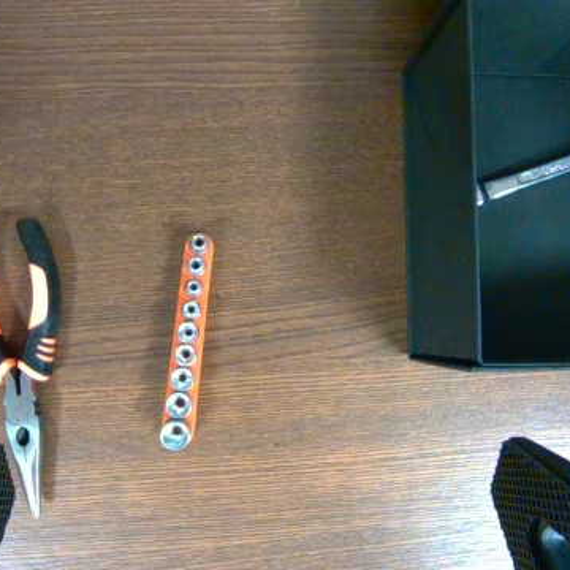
> If the image were rotated 90 degrees counterclockwise, would the orange socket rail located at x=197, y=268 be above or below the pliers located at x=10, y=371?
above
> After mirroring the image left-to-right, which would appear higher, the orange socket rail located at x=197, y=268 or the pliers located at x=10, y=371?
the orange socket rail
> If the pliers located at x=10, y=371 were spun around to face directly away from the orange socket rail located at x=197, y=268, which side of the picture would it be facing, left or right?
left
